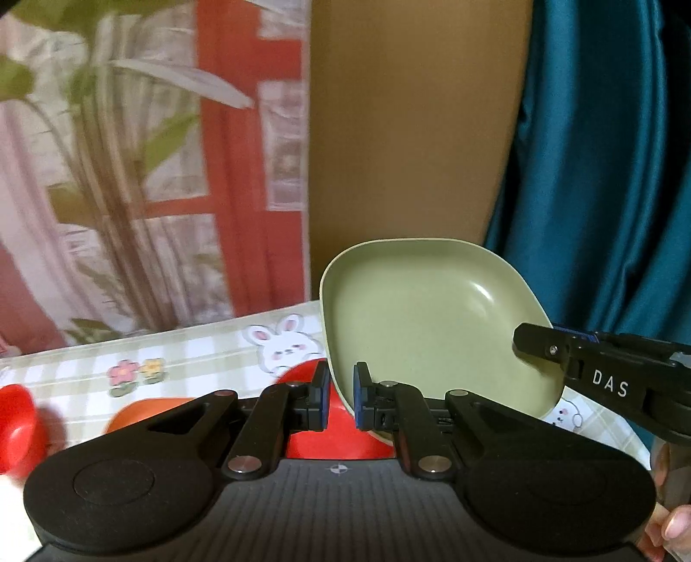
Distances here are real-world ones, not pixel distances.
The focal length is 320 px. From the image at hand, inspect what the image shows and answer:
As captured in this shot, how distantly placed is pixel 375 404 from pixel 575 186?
0.428 metres

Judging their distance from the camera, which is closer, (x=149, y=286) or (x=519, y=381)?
(x=519, y=381)

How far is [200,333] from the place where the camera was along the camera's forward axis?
0.345 meters

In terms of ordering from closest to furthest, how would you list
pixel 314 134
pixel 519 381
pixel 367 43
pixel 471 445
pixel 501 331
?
pixel 471 445 < pixel 519 381 < pixel 501 331 < pixel 367 43 < pixel 314 134

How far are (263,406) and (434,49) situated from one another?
0.359 meters

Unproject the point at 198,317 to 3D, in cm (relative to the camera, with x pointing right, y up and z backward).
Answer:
(-18.6, -2.8, -40.6)

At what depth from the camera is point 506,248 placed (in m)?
0.460

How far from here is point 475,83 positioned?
0.293 m

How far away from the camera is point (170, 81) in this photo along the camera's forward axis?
21.3 cm

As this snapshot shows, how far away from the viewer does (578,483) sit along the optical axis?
0.043 metres

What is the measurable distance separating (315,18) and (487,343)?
1.097 ft

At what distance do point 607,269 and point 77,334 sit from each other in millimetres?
765

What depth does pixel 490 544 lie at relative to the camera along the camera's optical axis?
1.43 inches

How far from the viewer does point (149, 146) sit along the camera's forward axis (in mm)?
247

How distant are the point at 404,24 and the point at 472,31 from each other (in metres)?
0.085

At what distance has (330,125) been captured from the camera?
1.016ft

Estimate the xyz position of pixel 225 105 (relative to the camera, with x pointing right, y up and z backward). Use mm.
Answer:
(-104, 175, -250)

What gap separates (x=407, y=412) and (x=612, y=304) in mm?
481

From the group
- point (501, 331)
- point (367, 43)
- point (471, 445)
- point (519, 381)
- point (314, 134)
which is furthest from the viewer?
point (314, 134)

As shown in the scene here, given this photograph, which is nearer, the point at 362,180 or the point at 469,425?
the point at 469,425

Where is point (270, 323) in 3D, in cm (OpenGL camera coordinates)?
(-7.8, -3.1, -36.8)

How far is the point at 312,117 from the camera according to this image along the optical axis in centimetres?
30.7
